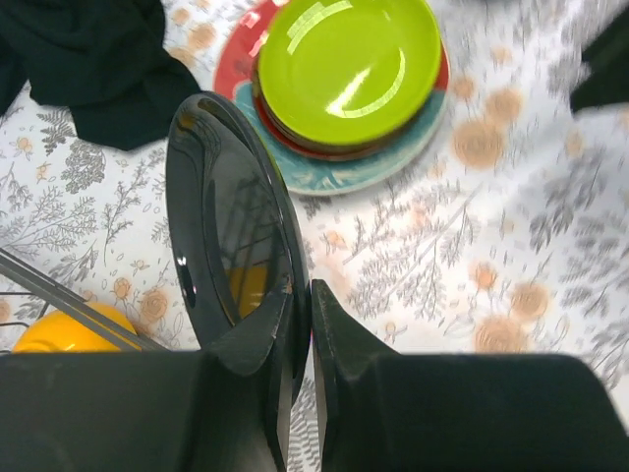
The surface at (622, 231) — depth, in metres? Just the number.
0.308
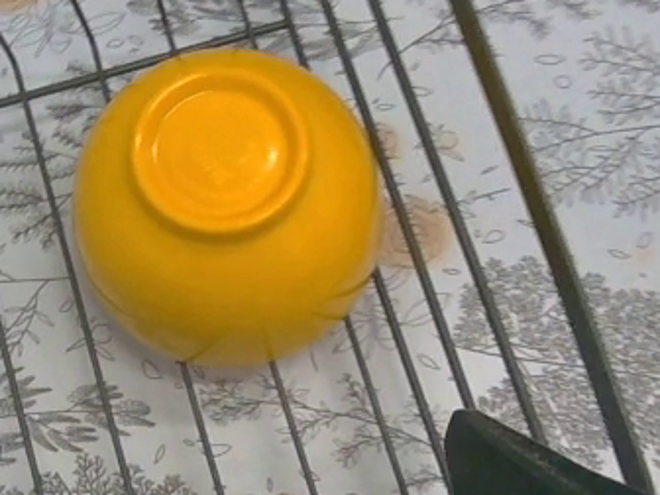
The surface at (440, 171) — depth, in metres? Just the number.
0.253
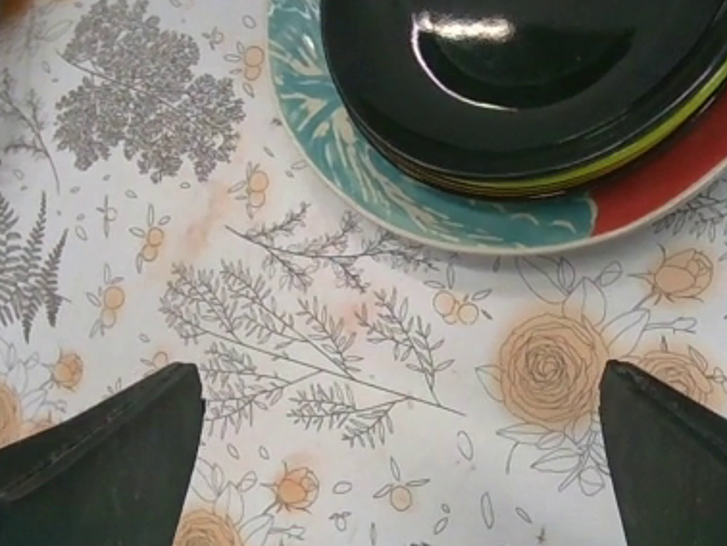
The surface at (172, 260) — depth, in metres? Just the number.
0.355
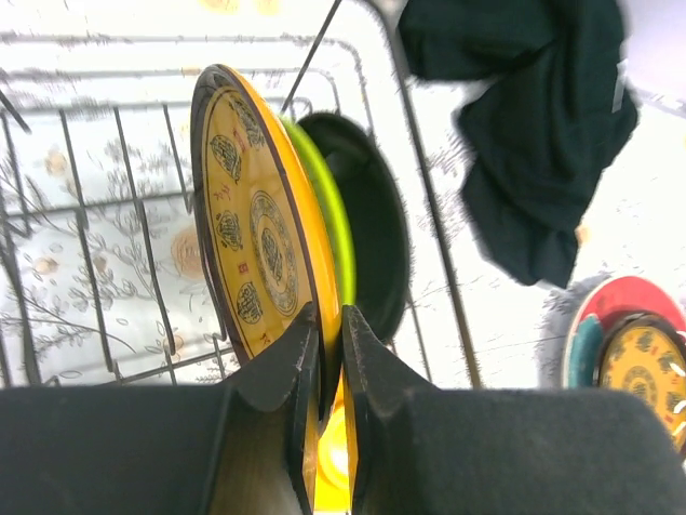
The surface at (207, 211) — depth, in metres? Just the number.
0.229
